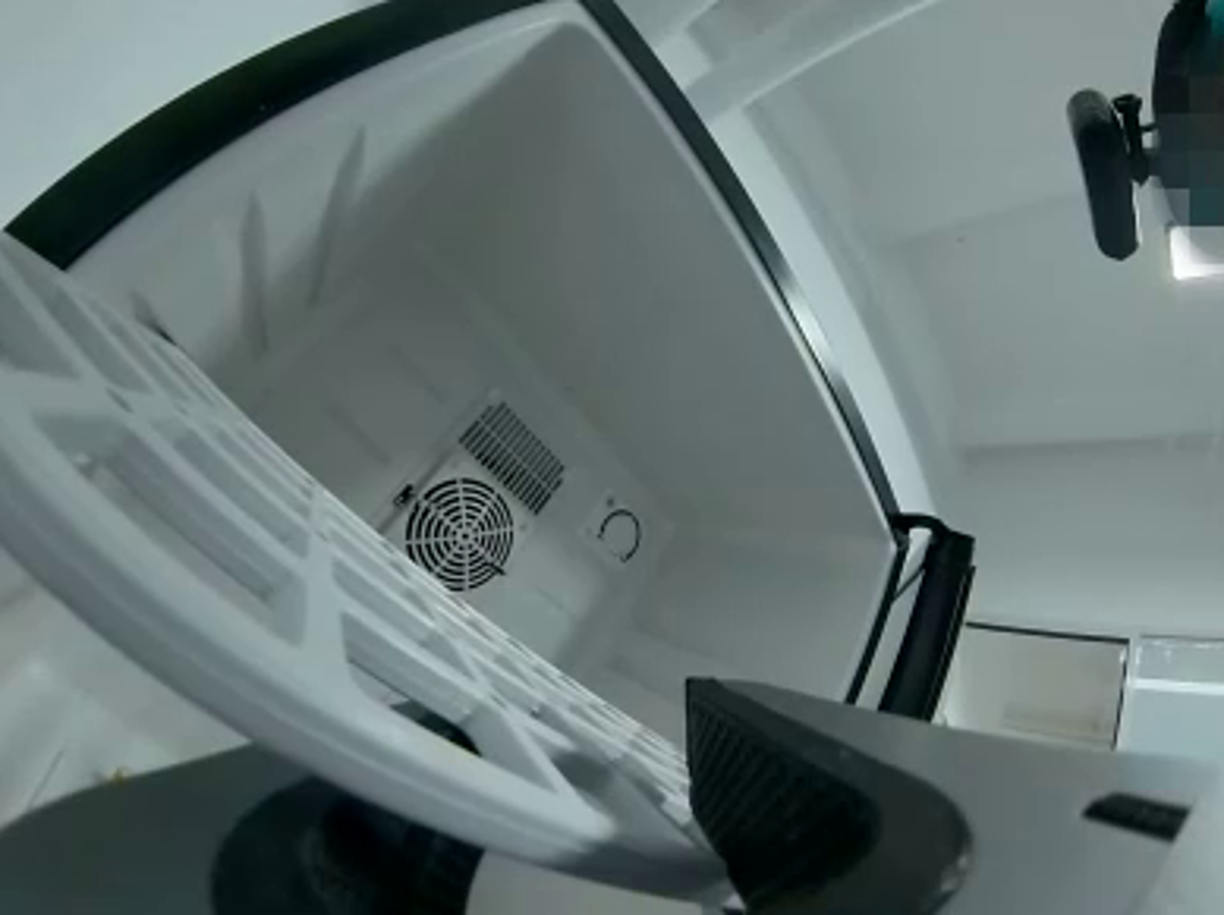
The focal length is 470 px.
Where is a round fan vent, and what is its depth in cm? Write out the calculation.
Position in the image: (460, 523)
Edge pixels: (404, 534), (511, 534)
Size in pixels = 511 - 404 = 107 px
Actual size ~ 7.9 cm
Depth = focal length * actual size / size in pixels = 470 * 7.9 / 107 = 34.7 cm
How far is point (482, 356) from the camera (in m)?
0.348
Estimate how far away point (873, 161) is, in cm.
148.4
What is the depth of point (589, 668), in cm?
38.4
